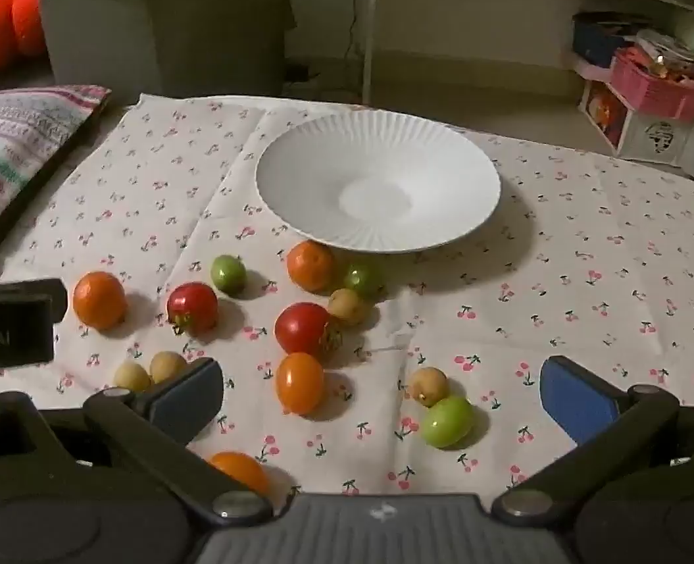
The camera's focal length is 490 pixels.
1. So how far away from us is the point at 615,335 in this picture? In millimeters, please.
337 millimeters
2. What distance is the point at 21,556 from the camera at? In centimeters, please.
4.1 centimeters
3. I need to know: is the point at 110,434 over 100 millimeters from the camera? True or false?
false
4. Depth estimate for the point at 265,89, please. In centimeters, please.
110.1 centimeters
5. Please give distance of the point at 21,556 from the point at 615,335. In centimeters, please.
38.4 centimeters
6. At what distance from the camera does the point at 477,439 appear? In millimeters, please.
285 millimeters
